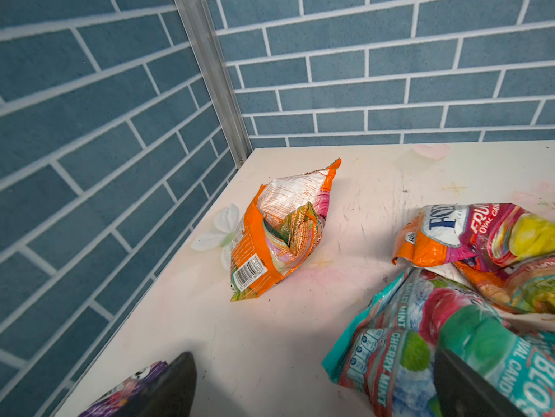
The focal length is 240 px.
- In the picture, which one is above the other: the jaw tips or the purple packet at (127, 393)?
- the jaw tips
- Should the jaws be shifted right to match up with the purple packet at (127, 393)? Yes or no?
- no
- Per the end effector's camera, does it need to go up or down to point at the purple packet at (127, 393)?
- down
